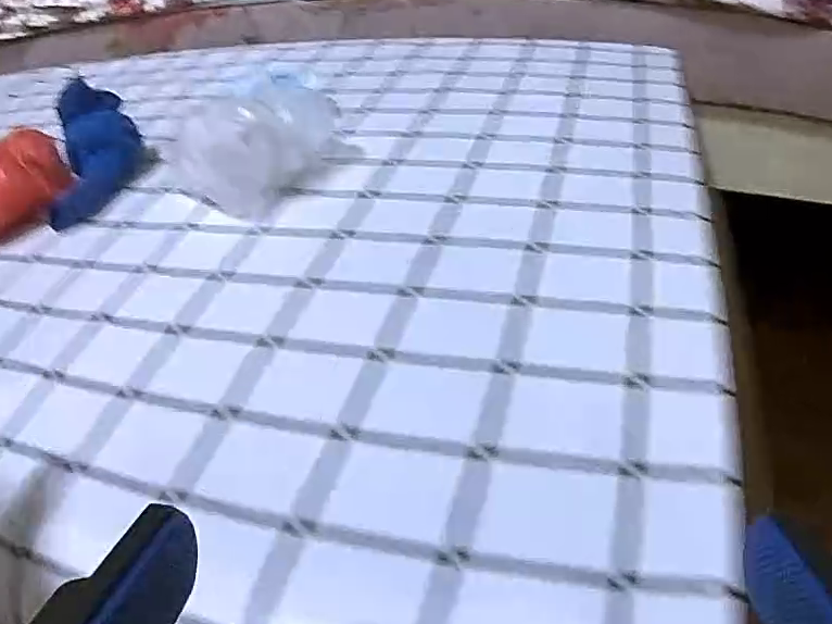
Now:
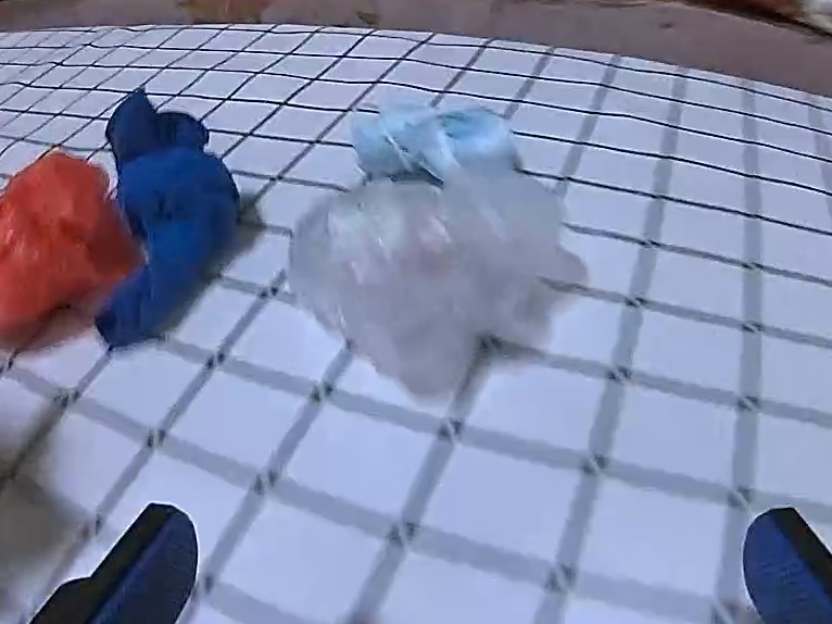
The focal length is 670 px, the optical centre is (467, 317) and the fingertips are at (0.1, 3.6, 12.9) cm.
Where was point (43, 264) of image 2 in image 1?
[16, 182]
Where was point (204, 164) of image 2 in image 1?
[121, 120]
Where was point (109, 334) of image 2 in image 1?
[56, 222]
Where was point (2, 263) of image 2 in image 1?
out of view
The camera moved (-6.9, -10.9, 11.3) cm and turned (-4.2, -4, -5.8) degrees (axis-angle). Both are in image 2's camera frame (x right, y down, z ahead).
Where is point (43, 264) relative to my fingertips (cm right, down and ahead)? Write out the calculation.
Same point in image 1: (16, 182)
Lens distortion: too large to triangulate
Estimated depth ≈ 22.2 cm
Right of the camera ≈ -16.5 cm
Down from the camera ≈ -2.1 cm
From the fingertips = (right, down, depth) − fingertips = (-16.5, -2.1, 22.2) − (0.1, 3.6, 12.9) = (-16.6, -5.7, 9.3) cm
Between the fingers? no
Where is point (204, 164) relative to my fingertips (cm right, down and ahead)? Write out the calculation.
Same point in image 1: (121, 120)
Lens distortion: too large to triangulate
Estimated depth ≈ 26.1 cm
Right of the camera ≈ -11.1 cm
Down from the camera ≈ -6.4 cm
From the fingertips = (right, down, depth) − fingertips = (-11.1, -6.4, 26.1) − (0.1, 3.6, 12.9) = (-11.2, -10.0, 13.2) cm
Between the fingers? no
